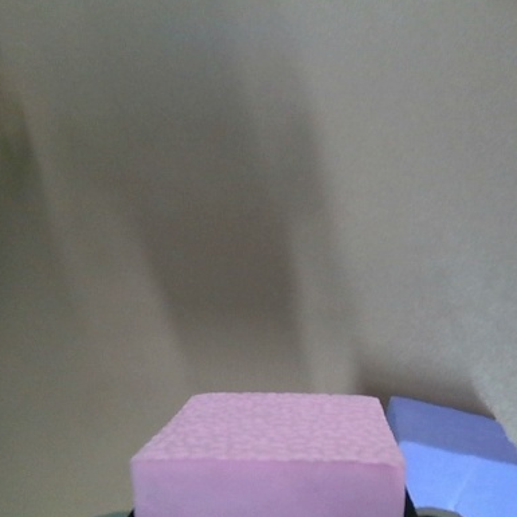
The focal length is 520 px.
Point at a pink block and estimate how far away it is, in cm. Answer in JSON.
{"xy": [269, 494], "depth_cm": 10.8}
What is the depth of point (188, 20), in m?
0.265
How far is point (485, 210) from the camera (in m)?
0.266
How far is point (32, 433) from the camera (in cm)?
30.3
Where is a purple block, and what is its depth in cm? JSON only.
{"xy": [466, 470], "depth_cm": 22.2}
